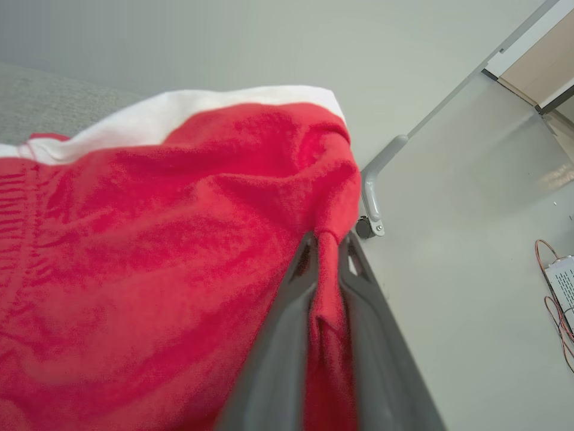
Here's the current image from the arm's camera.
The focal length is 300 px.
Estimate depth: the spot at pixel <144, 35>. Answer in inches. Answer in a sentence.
Judging by eye, the spot at pixel <144, 35> is 16.1 in from the camera.
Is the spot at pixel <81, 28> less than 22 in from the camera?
yes
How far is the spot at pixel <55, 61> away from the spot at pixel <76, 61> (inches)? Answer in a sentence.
Going straight from the spot at pixel <55, 61> to the spot at pixel <76, 61> covers 1.0 in.
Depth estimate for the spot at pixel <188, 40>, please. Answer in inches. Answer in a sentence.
In camera coordinates, the spot at pixel <188, 40> has a depth of 16.5 in.
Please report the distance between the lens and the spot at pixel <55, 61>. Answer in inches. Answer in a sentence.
The photo places the spot at pixel <55, 61> at a depth of 16.0 in.
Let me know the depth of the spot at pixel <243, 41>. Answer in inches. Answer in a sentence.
The estimated depth of the spot at pixel <243, 41> from the camera is 16.7 in.
